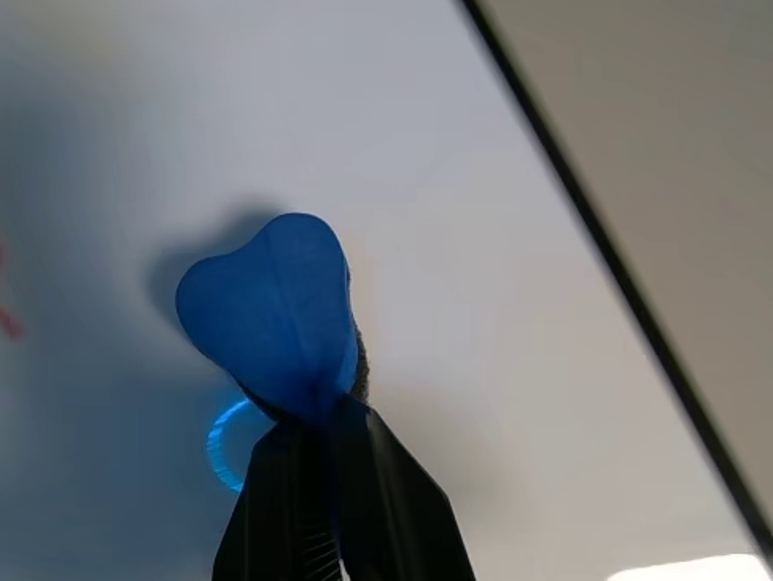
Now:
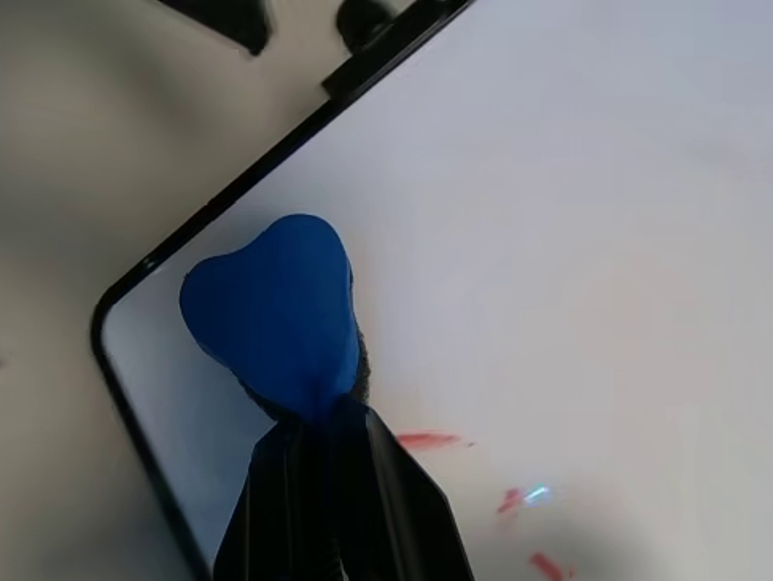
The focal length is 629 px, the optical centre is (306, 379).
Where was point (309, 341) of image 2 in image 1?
moved
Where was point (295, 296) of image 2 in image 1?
moved
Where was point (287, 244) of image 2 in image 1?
moved
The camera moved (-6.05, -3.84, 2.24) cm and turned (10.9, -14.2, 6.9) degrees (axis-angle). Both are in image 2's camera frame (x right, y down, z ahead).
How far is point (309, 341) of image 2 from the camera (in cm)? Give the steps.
In image 1: it moved, so can't triangulate
Estimated depth ≈ 12.5 cm
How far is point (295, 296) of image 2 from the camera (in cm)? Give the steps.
In image 1: it moved, so can't triangulate
Estimated depth ≈ 12.7 cm
